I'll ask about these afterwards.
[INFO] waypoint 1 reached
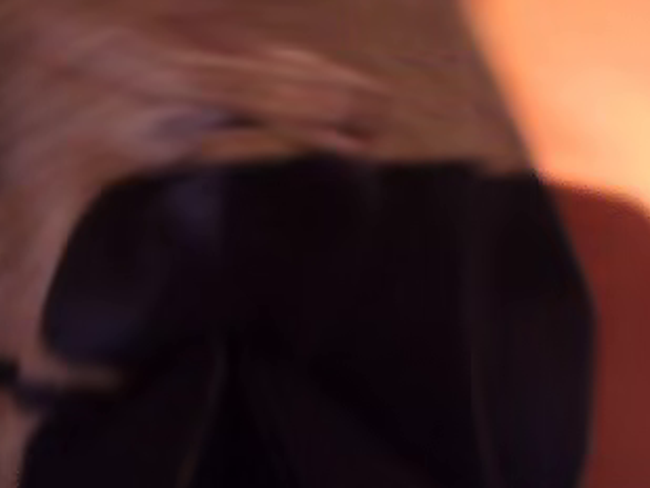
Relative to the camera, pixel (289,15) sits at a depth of 16 centimetres.
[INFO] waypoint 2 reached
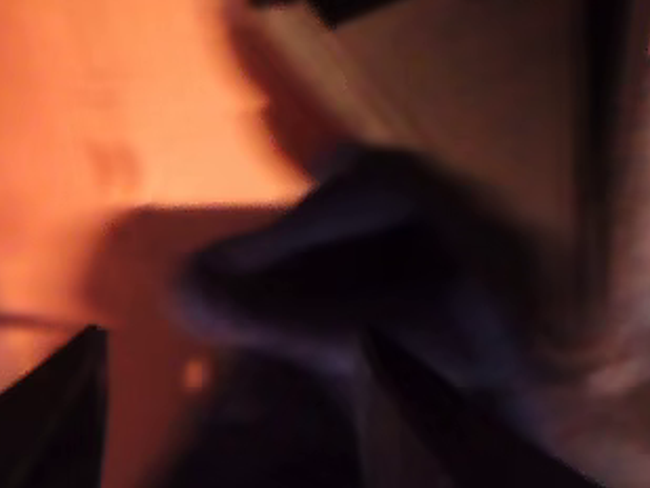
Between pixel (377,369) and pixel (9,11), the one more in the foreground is pixel (377,369).
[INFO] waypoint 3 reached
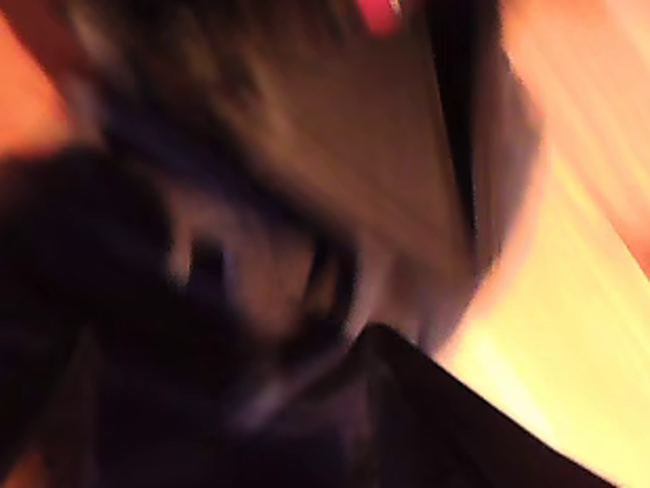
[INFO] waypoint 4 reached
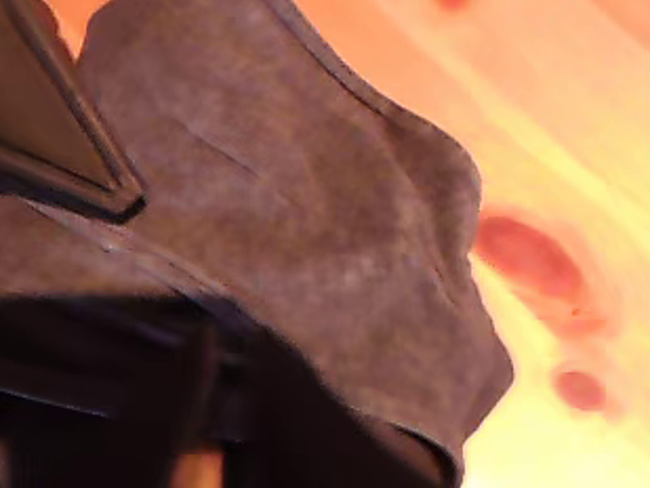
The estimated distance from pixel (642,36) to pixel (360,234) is 13 centimetres.
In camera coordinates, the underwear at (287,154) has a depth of 30 centimetres.
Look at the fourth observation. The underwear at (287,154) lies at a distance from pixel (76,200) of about 8 centimetres.
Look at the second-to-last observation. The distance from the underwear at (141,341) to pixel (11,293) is 4 centimetres.
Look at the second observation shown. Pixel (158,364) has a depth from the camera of 24 centimetres.
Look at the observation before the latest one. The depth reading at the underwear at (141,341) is 25 centimetres.
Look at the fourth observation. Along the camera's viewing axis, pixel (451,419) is 28 centimetres out.
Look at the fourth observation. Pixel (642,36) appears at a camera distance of 34 centimetres.
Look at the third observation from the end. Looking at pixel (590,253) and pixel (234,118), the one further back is pixel (234,118).
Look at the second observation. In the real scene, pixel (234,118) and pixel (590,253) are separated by 14 centimetres, point to point.
